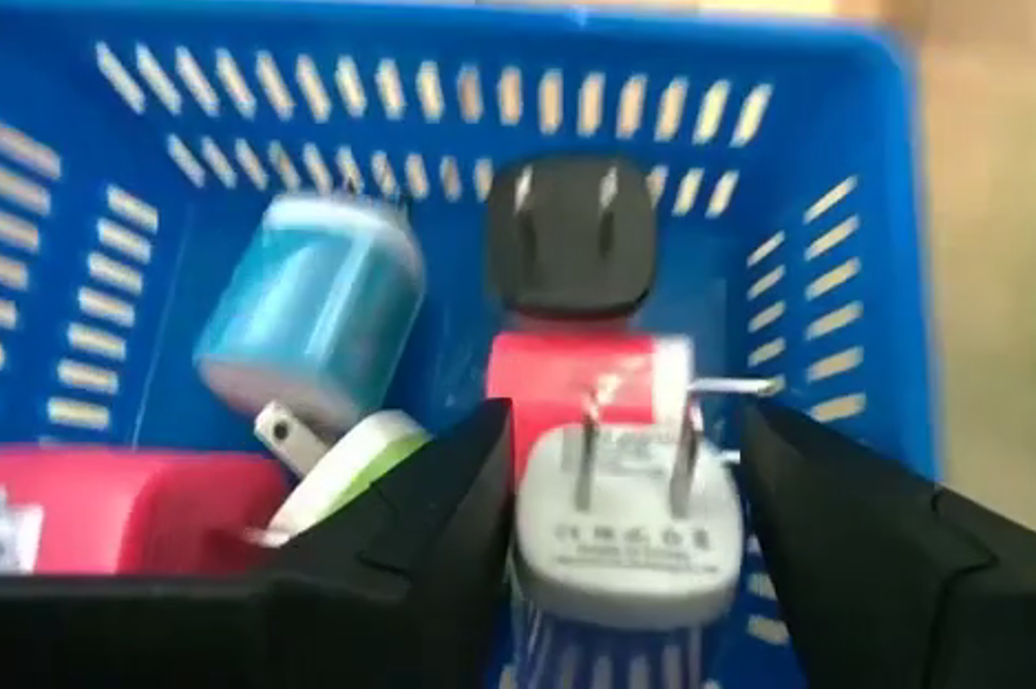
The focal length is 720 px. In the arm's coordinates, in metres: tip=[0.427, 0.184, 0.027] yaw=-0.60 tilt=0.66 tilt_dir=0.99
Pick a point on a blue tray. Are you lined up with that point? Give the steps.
Blue tray: at (862, 246)
Where the gripper would land if lowered vertically: (635, 422)
Offset right in the picture ~ 0.035 m
Offset up in the picture ~ 0.025 m
Picture right, in the arm's axes = (cos(yaw), sin(yaw)) = (cos(-0.60), sin(-0.60)) = (0.825, -0.565)
Picture up, in the arm's axes = (-sin(yaw), cos(yaw)) = (0.565, 0.825)
Move = offset right * picture right + offset up * picture up = 0.035 * (0.825, -0.565) + 0.025 * (0.565, 0.825) = (0.043, 0.001) m
Target = tip + move = (0.427, 0.184) + (0.043, 0.001) = (0.470, 0.185) m
Length of the move = sqrt(0.043**2 + 0.001**2) = 0.043 m
Lined up (within 0.02 m)? 0.043 >= 0.02, so no
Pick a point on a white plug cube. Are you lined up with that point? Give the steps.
White plug cube: at (628, 526)
Where the gripper would land if lowered vertically: (635, 422)
Offset right in the picture ~ -0.003 m
Offset up in the picture ~ -0.015 m
Picture right, in the arm's axes = (cos(yaw), sin(yaw)) = (cos(-0.60), sin(-0.60)) = (0.825, -0.565)
Picture up, in the arm's axes = (-sin(yaw), cos(yaw)) = (0.565, 0.825)
Move = offset right * picture right + offset up * picture up = -0.003 * (0.825, -0.565) + (-0.015) * (0.565, 0.825) = (-0.011, -0.011) m
Target = tip + move = (0.427, 0.184) + (-0.011, -0.011) = (0.416, 0.173) m
Length of the move = sqrt((-0.011)**2 + (-0.011)**2) = 0.016 m
Lined up (within 0.02 m)? 0.016 < 0.02, so yes
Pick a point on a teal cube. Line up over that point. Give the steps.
Teal cube: at (310, 325)
Where the gripper would land if lowered vertically: (635, 422)
Offset right in the picture ~ -0.053 m
Offset up in the picture ~ 0.016 m
Picture right, in the arm's axes = (cos(yaw), sin(yaw)) = (cos(-0.60), sin(-0.60)) = (0.825, -0.565)
Picture up, in the arm's axes = (-sin(yaw), cos(yaw)) = (0.565, 0.825)
Move = offset right * picture right + offset up * picture up = -0.053 * (0.825, -0.565) + 0.016 * (0.565, 0.825) = (-0.035, 0.043) m
Target = tip + move = (0.427, 0.184) + (-0.035, 0.043) = (0.392, 0.227) m
Length of the move = sqrt((-0.035)**2 + 0.043**2) = 0.055 m
Lined up before the move (within 0.02 m)? 0.055 >= 0.02, so no
